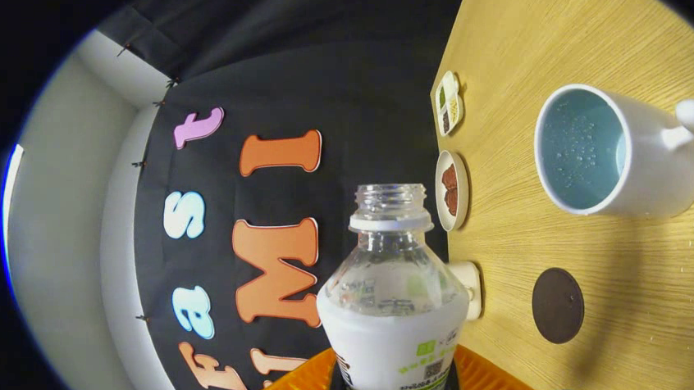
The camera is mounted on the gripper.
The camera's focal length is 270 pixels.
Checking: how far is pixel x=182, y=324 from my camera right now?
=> about 76.5 centimeters
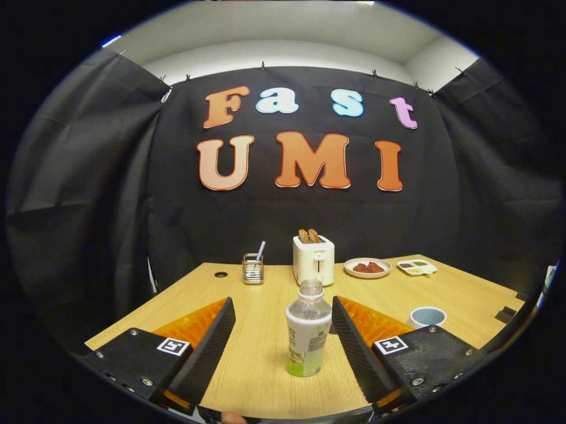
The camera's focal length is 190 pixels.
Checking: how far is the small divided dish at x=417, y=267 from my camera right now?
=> about 61.6 centimeters
